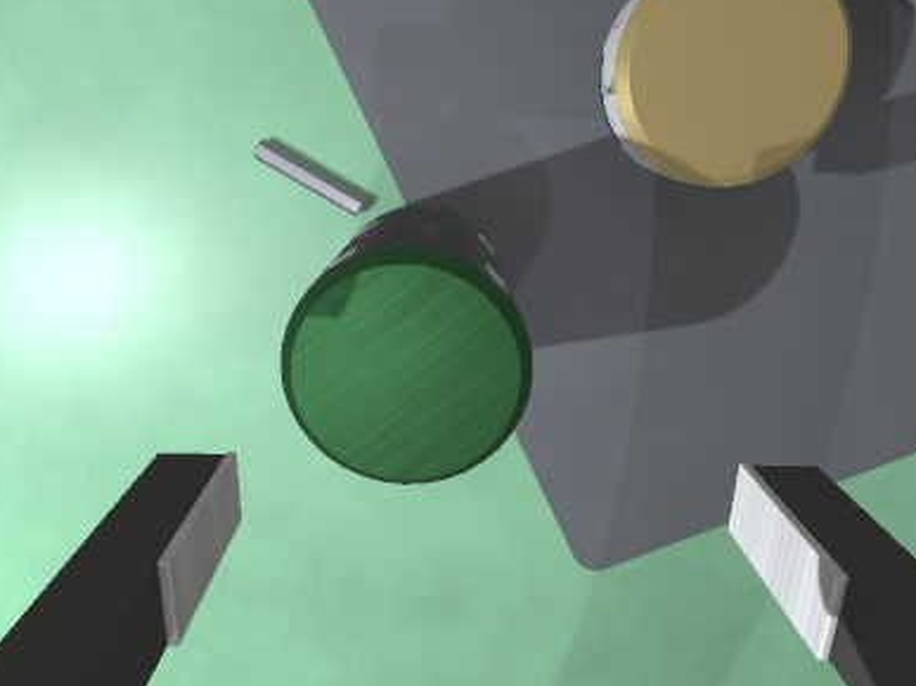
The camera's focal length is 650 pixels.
Question: up or down in the picture so the gripper points at the driver bit at pixel column 308, row 178
Answer: up

Question: Relative to the gripper's current aim, how far over and up or down is the can at pixel column 408, row 351, in cm? Round it. Leave out the unit. Count left and up as positive.
Answer: +2, +0

Question: how should u move the fingers to reach the can at pixel column 727, row 62 (side, height, depth)
(Unit: cm) Round it. Leave out the unit. Count left and up and forward as positive.
Answer: -9, +9, +14

Question: What is the separation between the fingertips and point column 330, row 538, in cm? Round it. Leave out the unit.
Answer: 23

Question: Is point column 337, row 547 less than 40 centimetres from where the fingers end?
Answer: yes

Question: Quick one: lateral offset from the jaws to the driver bit at pixel column 308, row 178, in cm? Round it. Leave out the unit. Positive means left.
Answer: +6

Question: how far till the fingertips are even with the driver bit at pixel column 308, row 178
(Unit: cm) Round it. Leave out the unit.
Answer: 17

